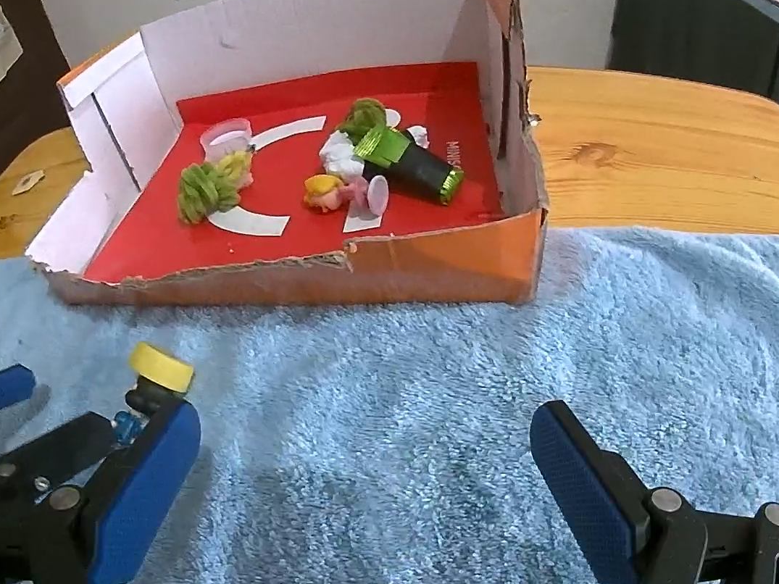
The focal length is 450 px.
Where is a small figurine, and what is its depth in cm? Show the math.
Location: (327, 193)
Edge pixels: (305, 194), (388, 196)
Apparent size = √((388 − 305)² + (196 − 194)²) = 83 px
True size ≈ 4.7 cm
Depth = focal length × true size ÷ apparent size = 450 × 4.7 ÷ 83 = 25.5 cm
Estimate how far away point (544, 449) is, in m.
0.100
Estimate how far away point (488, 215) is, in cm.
21.7
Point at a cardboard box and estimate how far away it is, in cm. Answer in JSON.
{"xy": [432, 40], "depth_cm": 29.0}
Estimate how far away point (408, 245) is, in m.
0.156
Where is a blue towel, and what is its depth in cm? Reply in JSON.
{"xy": [364, 573], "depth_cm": 13.1}
